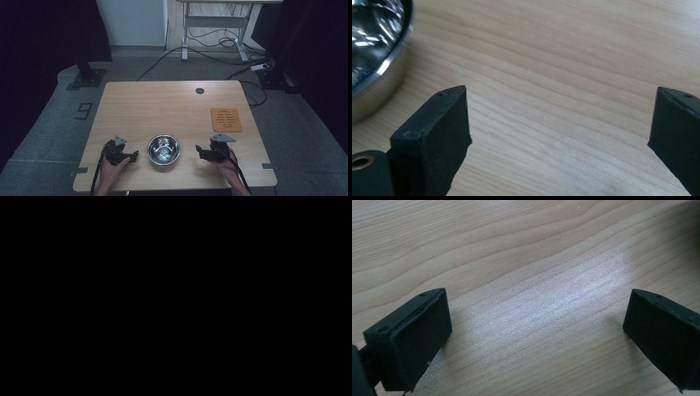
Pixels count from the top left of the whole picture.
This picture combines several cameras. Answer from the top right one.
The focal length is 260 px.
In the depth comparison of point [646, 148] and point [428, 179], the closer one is point [428, 179].
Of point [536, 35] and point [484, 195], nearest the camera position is point [484, 195].
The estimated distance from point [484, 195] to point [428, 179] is 83 millimetres.
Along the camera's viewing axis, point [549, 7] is 224 millimetres out.
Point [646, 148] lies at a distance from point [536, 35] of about 116 millimetres.
